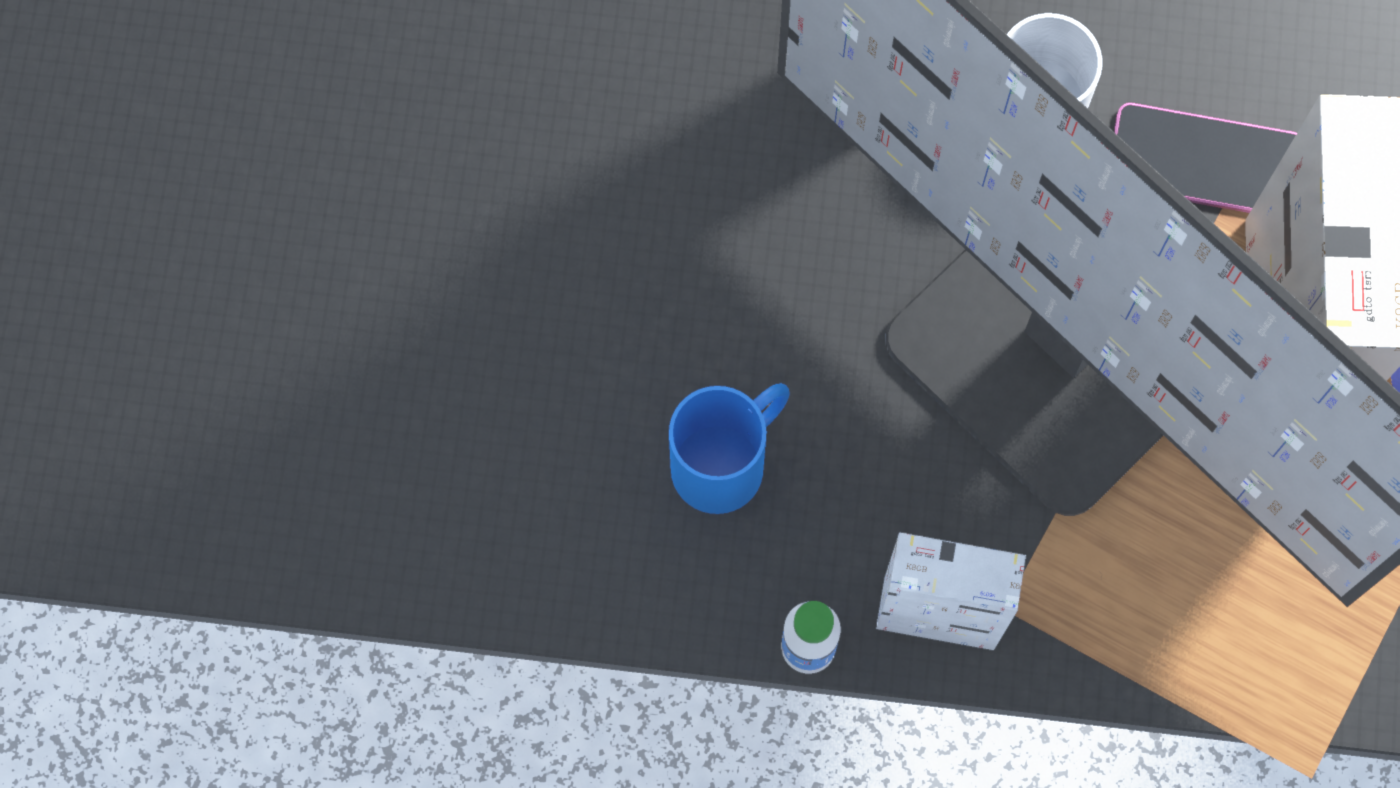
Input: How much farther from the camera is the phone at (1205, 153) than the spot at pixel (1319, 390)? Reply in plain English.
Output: Depth-wise, the phone at (1205, 153) exceeds the spot at pixel (1319, 390) by 0.46 meters.
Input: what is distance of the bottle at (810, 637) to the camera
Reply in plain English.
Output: In this image, the depth of the bottle at (810, 637) is roughly 1.96 meters.
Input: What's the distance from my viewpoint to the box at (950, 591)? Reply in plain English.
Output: Looking through the camera, the box at (950, 591) is about 1.91 meters away.
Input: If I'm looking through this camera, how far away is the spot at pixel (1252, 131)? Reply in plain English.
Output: The spot at pixel (1252, 131) sits 2.17 meters from the camera.
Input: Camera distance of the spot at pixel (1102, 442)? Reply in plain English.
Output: The camera is separated from the spot at pixel (1102, 442) by 2.10 meters.
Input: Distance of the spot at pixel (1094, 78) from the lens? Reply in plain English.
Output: Relative to the camera, the spot at pixel (1094, 78) sits at a depth of 2.11 meters.
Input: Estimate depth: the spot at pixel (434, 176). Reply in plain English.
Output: The camera is separated from the spot at pixel (434, 176) by 2.17 meters.
